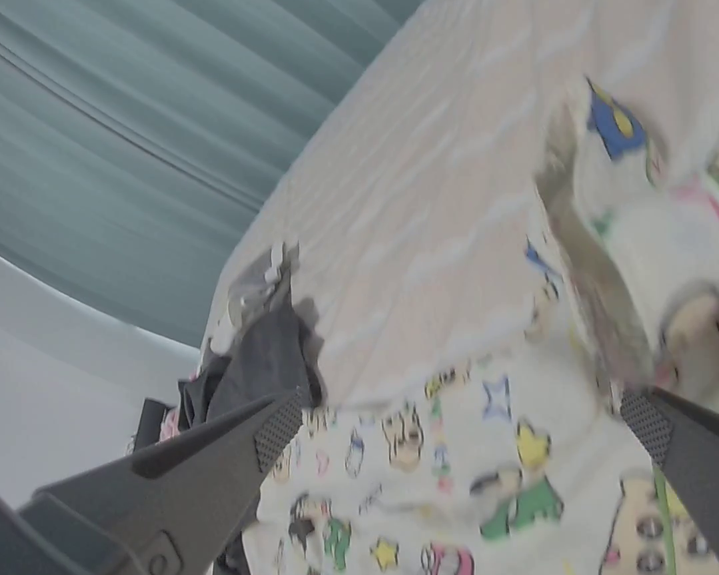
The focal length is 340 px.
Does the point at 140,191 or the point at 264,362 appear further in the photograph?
the point at 140,191

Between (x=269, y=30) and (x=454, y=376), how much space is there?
1.30 meters

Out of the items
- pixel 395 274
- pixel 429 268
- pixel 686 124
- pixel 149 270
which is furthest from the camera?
pixel 149 270

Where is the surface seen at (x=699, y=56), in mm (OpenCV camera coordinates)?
(154, -104, 84)

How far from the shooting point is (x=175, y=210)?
5.433 feet

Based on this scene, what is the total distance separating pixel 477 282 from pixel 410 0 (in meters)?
1.20

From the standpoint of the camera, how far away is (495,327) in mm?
192

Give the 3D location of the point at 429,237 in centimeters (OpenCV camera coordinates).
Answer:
(5.7, -4.1, 27.8)

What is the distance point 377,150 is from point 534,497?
482mm

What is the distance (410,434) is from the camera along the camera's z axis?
22.3 centimetres

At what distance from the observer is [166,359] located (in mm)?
2548

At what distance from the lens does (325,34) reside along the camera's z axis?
102.6 centimetres

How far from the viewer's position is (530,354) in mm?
156

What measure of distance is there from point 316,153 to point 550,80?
782 millimetres

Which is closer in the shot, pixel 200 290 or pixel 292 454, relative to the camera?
pixel 292 454

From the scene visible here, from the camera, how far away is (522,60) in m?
0.22

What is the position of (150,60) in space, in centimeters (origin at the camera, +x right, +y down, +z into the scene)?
(-85.5, -79.6, 108.4)

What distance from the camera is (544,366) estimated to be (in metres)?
0.14

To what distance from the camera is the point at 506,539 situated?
13.8 cm

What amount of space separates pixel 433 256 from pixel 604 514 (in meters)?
0.20

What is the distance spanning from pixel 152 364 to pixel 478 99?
2.84 meters

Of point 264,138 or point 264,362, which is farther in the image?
point 264,138

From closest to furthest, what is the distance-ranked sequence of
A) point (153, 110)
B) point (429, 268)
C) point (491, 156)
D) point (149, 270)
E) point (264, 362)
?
point (491, 156), point (429, 268), point (264, 362), point (153, 110), point (149, 270)
